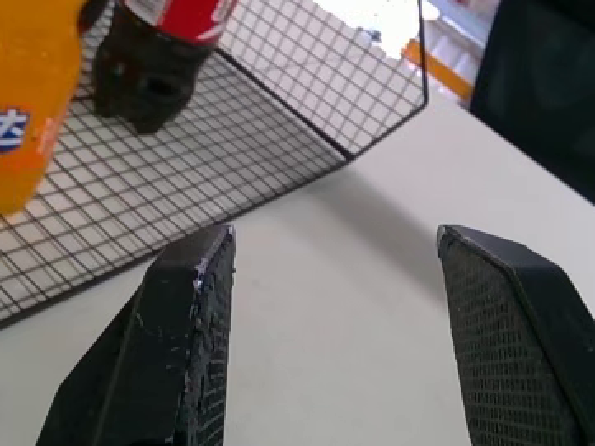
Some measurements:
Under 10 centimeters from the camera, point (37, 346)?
No.
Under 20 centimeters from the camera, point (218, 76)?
No.
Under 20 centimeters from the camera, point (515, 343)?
Yes.
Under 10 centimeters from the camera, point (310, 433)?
No.
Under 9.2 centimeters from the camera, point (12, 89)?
No.
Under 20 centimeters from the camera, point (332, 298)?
No.
